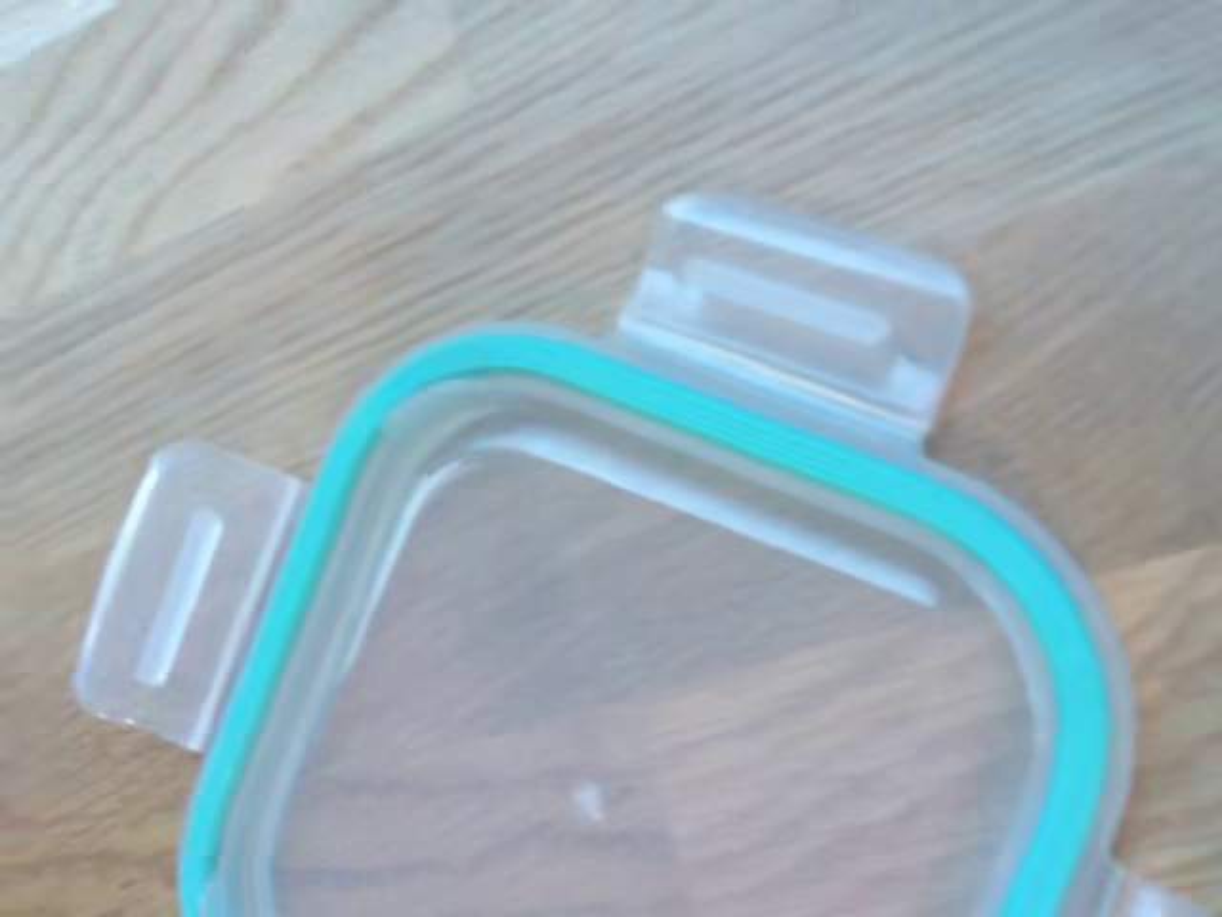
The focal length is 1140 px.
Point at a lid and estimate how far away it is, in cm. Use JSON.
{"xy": [638, 629], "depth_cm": 17.6}
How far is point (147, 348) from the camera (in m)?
0.21
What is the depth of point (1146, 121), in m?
0.16
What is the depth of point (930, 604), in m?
0.16
